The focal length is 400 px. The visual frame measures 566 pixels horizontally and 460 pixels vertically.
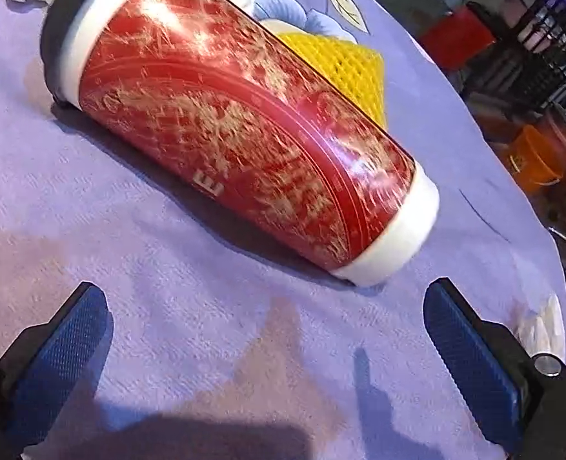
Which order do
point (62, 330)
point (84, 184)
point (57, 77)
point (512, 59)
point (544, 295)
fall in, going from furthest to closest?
point (512, 59) → point (544, 295) → point (84, 184) → point (57, 77) → point (62, 330)

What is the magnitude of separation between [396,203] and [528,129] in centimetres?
184.6

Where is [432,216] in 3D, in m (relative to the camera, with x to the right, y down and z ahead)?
(0.064, -0.004, 0.162)

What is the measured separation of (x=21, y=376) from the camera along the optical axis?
6.6cm

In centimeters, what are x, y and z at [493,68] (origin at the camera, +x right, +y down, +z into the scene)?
(87.5, -63.1, 136.5)

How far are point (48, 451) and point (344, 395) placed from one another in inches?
4.60

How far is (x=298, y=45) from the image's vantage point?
240 millimetres

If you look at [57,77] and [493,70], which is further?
[493,70]

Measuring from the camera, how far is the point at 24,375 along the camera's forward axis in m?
0.066

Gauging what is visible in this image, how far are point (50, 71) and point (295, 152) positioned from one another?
0.106 m

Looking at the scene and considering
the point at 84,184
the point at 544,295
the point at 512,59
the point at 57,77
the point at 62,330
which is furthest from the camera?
the point at 512,59

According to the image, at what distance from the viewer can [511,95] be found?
1.623 meters

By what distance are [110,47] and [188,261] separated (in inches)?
3.63

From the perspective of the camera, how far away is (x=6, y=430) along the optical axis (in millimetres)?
56

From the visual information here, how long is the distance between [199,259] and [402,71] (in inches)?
9.63

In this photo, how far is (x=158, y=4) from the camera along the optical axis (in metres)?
0.121

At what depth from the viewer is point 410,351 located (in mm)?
181

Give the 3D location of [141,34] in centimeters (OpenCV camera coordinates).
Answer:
(-5.0, -6.8, 12.2)

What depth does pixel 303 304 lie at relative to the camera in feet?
0.579

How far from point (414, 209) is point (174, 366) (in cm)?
11.2

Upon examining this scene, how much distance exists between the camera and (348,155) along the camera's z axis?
14.7 centimetres

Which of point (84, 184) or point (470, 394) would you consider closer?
point (470, 394)

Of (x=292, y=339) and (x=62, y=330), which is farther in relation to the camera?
(x=292, y=339)
